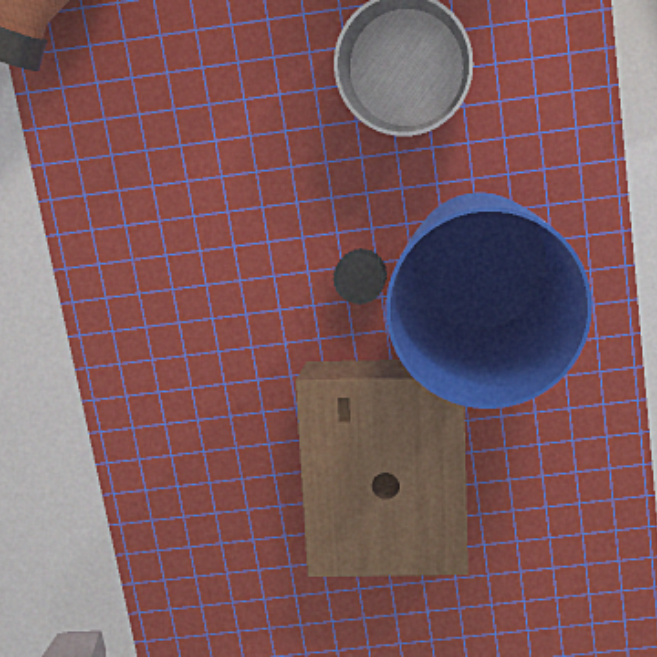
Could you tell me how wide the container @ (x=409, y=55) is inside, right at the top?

5.3 centimeters

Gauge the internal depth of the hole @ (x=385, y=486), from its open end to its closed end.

1.6 centimeters

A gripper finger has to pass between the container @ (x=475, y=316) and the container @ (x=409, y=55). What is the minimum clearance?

3.0 centimeters

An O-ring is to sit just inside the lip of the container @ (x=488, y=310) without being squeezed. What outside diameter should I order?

6.6 centimeters

